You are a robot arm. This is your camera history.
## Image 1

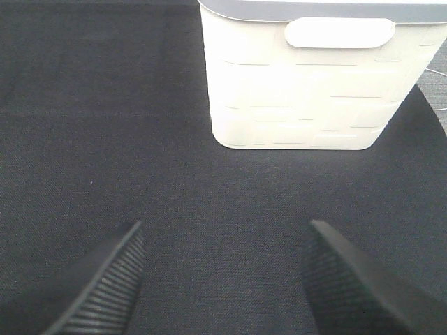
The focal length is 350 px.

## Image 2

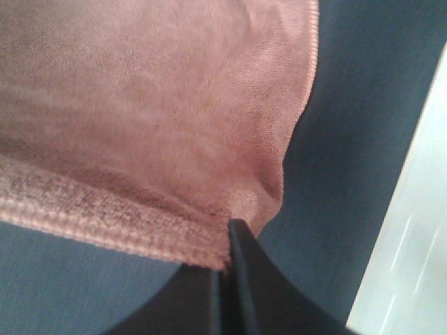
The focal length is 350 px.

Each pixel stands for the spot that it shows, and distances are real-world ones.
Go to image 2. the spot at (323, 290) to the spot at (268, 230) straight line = 6.7 cm
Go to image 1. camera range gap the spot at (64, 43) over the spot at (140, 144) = 12.9 cm
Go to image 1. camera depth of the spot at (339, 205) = 40.1 cm
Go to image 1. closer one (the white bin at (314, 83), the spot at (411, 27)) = the spot at (411, 27)
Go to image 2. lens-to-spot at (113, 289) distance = 27.4 cm
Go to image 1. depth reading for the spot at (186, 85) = 52.3 cm
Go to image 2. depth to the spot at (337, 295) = 28.5 cm
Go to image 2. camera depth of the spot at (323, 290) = 28.6 cm
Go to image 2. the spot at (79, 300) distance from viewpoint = 27.2 cm
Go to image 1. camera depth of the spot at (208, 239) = 37.3 cm
